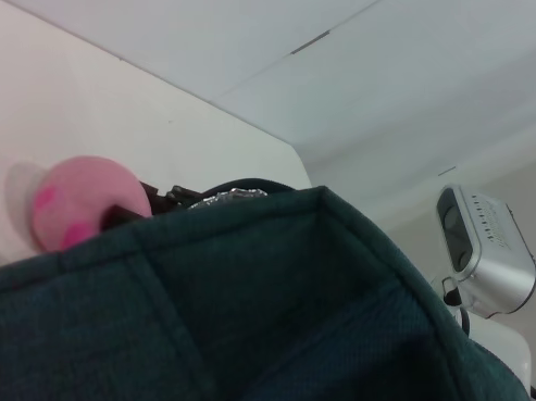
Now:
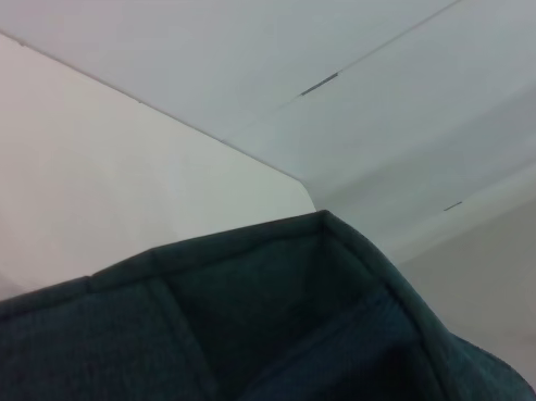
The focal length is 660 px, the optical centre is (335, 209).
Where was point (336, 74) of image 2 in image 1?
[327, 32]
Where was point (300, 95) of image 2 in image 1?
[290, 53]
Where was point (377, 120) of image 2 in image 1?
[370, 81]
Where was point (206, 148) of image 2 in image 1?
[191, 108]
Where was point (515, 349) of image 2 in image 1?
[506, 314]
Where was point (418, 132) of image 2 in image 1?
[411, 94]
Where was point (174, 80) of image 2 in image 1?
[156, 36]
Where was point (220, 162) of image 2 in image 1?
[206, 123]
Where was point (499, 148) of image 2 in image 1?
[494, 112]
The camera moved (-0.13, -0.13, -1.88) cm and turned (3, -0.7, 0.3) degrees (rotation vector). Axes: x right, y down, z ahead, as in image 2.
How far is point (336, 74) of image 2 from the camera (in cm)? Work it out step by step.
In image 1: (327, 32)
Lens distortion: small
Corrected for the turn = (327, 32) rotated by (-3, 0.7, -0.3) degrees = (334, 69)
Disparity in y = 69 - 74 = -5 px, too small to triangulate
Depth by eye ~ 66.3 cm
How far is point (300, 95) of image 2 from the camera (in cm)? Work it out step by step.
In image 1: (290, 53)
Lens distortion: small
Corrected for the turn = (290, 53) rotated by (-3, 0.7, -0.3) degrees = (298, 89)
Disparity in y = 89 - 95 = -6 px, too small to triangulate
Depth by eye ~ 67.5 cm
